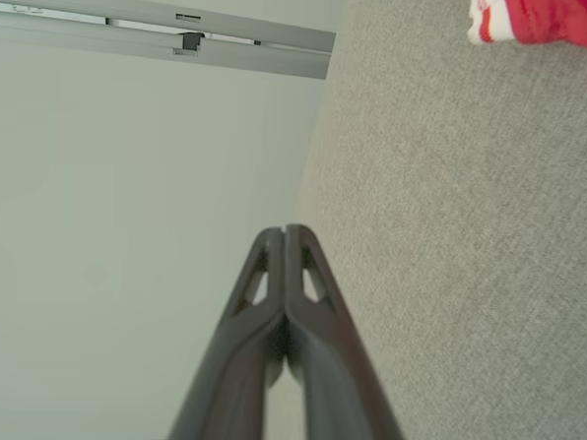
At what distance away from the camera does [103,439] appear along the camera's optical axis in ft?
3.704

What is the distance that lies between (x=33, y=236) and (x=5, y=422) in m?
0.506

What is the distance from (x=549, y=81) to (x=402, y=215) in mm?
106

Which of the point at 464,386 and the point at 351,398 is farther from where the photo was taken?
the point at 464,386

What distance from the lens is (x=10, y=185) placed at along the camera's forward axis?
0.737 m

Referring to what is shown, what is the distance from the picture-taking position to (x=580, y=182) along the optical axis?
162mm

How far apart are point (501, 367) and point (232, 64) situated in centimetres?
62.9

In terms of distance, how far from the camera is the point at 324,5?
715mm

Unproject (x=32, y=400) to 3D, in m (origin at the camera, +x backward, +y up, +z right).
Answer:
(-1.004, -0.382, -0.552)

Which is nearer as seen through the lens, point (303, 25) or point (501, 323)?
point (501, 323)

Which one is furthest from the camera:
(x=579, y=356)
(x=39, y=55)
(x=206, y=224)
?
(x=206, y=224)

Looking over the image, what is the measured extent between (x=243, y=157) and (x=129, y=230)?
239 mm

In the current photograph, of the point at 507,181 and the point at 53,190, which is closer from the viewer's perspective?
the point at 507,181

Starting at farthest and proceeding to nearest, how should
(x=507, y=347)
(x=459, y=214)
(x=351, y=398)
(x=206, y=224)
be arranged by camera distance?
(x=206, y=224)
(x=459, y=214)
(x=507, y=347)
(x=351, y=398)

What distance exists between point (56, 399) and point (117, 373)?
14.6cm

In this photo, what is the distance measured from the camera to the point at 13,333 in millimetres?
890

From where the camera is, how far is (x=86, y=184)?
30.36 inches

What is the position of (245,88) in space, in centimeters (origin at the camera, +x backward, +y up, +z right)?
(-74.9, 20.6, -7.6)

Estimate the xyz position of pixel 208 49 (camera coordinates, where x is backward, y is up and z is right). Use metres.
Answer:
(-0.705, 0.252, -0.128)

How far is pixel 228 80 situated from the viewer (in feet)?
2.422

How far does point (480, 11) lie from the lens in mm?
172

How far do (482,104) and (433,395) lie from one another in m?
0.131

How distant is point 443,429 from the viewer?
0.221 metres
